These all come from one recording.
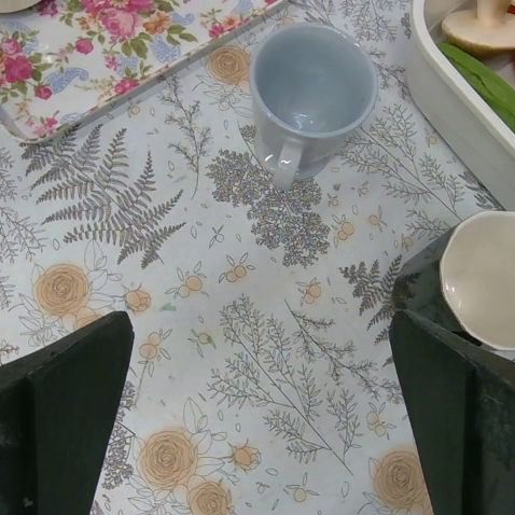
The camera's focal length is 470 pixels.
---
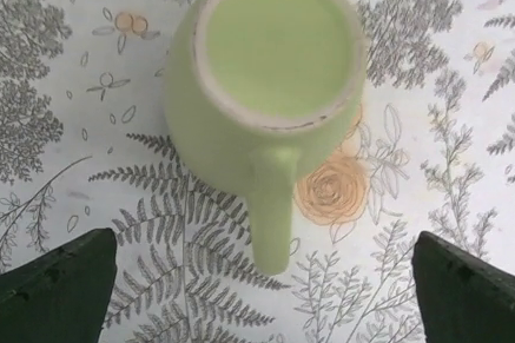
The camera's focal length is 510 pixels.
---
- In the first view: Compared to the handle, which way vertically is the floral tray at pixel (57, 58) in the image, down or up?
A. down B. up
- B
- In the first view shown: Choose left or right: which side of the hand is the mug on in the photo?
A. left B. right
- B
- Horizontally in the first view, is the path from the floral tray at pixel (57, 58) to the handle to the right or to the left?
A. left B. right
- B
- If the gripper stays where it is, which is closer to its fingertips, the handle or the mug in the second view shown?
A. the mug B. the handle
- B
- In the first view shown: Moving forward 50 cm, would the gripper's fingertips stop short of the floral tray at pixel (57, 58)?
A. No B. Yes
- A
